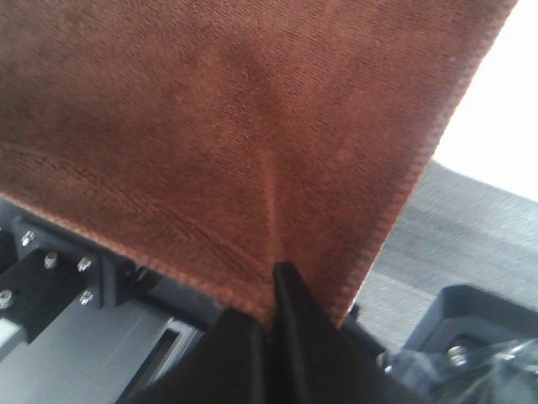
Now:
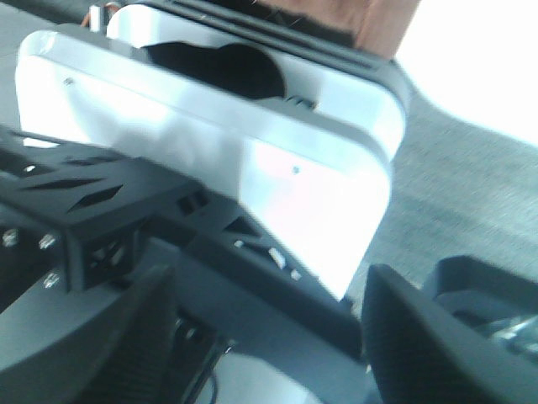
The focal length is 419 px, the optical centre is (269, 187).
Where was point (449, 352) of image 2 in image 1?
on the gripper
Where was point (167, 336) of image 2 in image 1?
on the gripper
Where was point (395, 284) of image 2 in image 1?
on the gripper
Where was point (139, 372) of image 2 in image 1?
on the gripper
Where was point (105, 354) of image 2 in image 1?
on the gripper
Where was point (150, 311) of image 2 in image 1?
on the gripper
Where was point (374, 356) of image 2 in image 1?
on the gripper
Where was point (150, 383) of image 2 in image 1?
on the gripper
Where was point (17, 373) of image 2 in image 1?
on the gripper
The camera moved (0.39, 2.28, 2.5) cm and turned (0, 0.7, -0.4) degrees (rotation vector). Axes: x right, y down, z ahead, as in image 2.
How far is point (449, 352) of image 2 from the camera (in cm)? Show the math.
Same point in image 1: it moves with the camera, so can't triangulate
Depth by eye: about 7.5 cm
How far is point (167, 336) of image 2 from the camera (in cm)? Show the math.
Same point in image 1: it moves with the camera, so can't triangulate
Depth by eye: about 11.1 cm
